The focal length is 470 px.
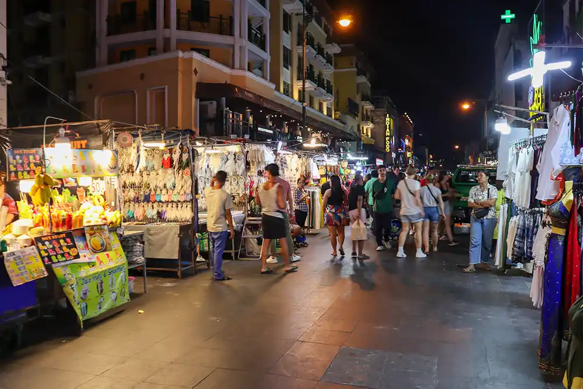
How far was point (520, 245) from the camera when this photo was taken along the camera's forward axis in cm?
667

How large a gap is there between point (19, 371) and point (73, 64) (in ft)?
77.3

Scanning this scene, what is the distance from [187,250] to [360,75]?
44.6 meters

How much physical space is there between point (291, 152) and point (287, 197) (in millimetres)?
4774

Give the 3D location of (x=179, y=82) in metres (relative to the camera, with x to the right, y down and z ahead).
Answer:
(-4.72, -4.70, 19.69)

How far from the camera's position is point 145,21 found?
73.0 ft

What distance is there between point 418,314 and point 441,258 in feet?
14.9

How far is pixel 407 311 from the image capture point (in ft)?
20.5

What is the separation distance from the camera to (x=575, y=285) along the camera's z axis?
4168mm

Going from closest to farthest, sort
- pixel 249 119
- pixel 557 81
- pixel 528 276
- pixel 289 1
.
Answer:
pixel 528 276 → pixel 557 81 → pixel 249 119 → pixel 289 1

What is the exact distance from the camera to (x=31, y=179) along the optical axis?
634cm

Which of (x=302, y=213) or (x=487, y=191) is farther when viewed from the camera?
(x=302, y=213)

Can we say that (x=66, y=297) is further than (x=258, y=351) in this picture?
Yes

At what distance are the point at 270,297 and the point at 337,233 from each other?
405 cm

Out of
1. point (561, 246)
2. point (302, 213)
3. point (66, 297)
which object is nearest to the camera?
point (561, 246)

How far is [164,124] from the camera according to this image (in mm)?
20641

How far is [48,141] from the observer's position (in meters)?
8.87

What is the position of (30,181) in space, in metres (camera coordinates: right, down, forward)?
(-3.68, -0.18, 6.58)

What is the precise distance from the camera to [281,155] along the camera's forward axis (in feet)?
45.7

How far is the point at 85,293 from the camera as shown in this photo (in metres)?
5.69

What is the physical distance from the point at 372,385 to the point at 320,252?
7.26 metres

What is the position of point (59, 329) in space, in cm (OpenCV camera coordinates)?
(-283, 165, 570)

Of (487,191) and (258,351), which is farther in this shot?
(487,191)
